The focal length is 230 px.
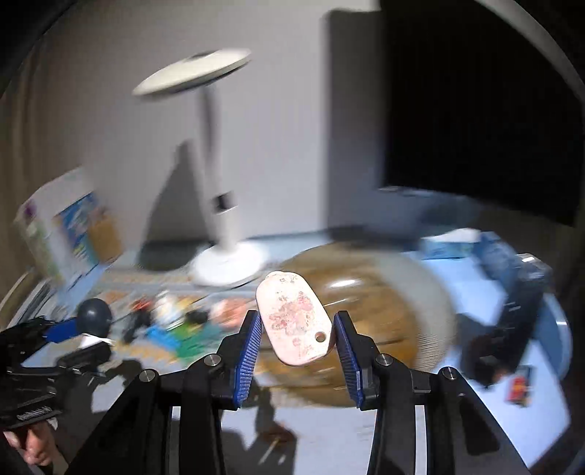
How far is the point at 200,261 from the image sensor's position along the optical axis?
0.46 meters

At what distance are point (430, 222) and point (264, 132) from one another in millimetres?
455

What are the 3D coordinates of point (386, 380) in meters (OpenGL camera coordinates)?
(0.032, -0.042, -0.065)

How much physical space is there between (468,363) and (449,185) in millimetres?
316

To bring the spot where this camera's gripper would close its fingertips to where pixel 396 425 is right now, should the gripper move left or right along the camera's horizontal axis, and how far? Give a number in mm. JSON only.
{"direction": "right", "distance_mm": 27}

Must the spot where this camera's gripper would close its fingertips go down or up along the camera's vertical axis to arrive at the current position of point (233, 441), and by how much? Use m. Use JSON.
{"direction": "down", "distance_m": 0.172}

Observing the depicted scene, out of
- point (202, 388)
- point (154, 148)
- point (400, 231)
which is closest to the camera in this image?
point (202, 388)

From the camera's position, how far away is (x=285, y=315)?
0.410ft

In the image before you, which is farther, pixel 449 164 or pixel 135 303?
pixel 135 303

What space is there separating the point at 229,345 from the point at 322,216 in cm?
45.1

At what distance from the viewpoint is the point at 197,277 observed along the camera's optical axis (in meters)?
0.41

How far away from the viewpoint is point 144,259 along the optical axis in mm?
509

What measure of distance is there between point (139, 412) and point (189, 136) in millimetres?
510

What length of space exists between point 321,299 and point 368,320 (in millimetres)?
86

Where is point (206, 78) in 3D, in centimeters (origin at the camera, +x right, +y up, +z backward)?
(-10.1, 20.5, -18.0)

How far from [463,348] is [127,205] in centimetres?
82.0

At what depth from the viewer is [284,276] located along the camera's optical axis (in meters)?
0.14

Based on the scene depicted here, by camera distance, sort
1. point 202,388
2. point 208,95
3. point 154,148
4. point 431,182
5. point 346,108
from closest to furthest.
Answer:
point 202,388, point 208,95, point 431,182, point 346,108, point 154,148

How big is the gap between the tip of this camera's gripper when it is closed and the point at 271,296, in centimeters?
2.1

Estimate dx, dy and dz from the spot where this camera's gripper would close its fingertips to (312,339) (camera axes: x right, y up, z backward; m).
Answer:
(0.008, -0.007, 0.014)

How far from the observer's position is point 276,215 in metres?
0.51

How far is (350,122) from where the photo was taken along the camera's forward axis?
15.20 inches

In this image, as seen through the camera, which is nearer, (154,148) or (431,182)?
(431,182)

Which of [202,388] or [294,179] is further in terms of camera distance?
[294,179]

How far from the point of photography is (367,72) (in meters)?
0.32

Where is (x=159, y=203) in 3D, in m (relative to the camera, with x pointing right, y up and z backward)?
(-0.349, 0.142, -0.491)

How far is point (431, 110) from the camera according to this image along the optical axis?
0.27 meters
